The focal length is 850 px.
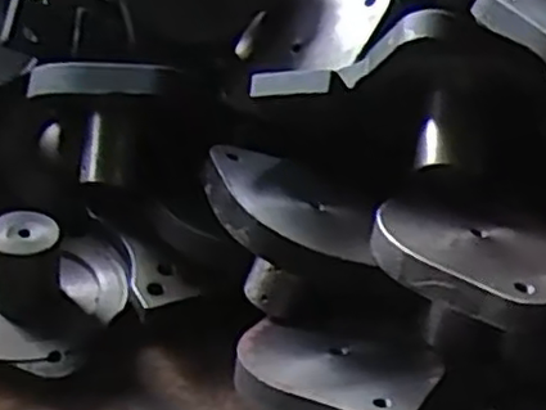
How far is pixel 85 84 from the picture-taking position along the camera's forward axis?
2.027 ft

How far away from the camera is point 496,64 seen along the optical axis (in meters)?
0.570

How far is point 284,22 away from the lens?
0.743m

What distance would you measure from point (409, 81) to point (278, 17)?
0.658ft

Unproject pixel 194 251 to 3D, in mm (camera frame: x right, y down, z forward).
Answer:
(-60, 36, 663)

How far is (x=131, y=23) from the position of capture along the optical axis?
0.724m

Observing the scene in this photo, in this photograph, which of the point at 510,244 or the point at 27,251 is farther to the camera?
the point at 27,251

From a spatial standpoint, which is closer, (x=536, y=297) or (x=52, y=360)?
(x=536, y=297)

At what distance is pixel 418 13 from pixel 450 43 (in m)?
0.028

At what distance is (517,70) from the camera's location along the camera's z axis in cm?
58.1

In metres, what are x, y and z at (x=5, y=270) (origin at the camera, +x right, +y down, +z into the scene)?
(-0.209, 0.052, 0.687)

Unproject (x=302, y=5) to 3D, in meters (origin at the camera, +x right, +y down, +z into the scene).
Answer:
(0.026, -0.173, 0.746)

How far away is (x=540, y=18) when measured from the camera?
2.039ft

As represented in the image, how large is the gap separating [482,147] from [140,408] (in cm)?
32.1

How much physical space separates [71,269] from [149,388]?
13.0 centimetres

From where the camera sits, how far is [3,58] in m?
0.767

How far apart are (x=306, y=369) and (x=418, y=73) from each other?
8.24 inches

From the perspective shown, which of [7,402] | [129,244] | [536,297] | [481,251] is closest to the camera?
[536,297]

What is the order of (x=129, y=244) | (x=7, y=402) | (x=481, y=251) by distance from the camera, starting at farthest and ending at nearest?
(x=129, y=244) > (x=7, y=402) > (x=481, y=251)

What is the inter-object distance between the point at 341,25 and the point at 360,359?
285mm

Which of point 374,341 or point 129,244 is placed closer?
point 374,341

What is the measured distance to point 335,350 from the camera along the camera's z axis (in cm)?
56.2

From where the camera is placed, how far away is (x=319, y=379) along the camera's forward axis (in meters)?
0.524
